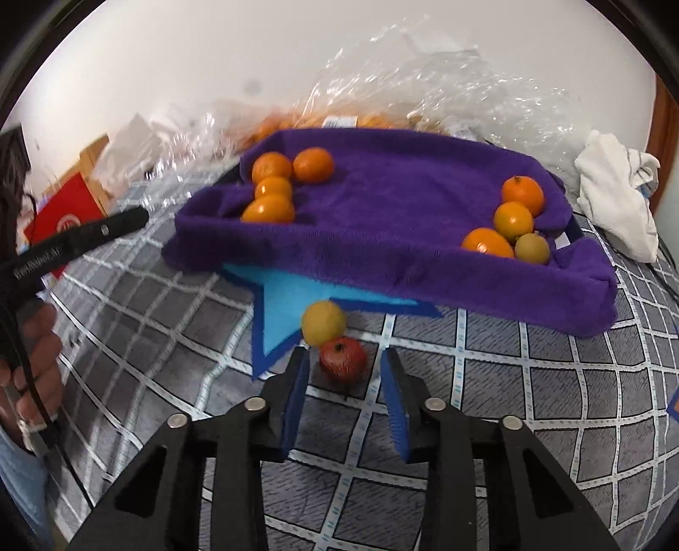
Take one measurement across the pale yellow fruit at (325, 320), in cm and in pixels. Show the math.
Real size ≈ 2.4 cm
Edge pixels: (302, 331), (344, 312)
Size in pixels = √((344 - 302)² + (331 - 312)²) = 46 px
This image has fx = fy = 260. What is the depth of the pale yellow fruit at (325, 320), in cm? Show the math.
Distance from the camera = focal length × real size / size in pixels = 260 × 2.4 / 46 = 13.6 cm
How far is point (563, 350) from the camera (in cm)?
11.9
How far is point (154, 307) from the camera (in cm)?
16.1
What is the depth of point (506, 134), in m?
0.278
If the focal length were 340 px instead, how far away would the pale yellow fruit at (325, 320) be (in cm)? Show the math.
Distance from the camera = focal length × real size / size in pixels = 340 × 2.4 / 46 = 17.7 cm
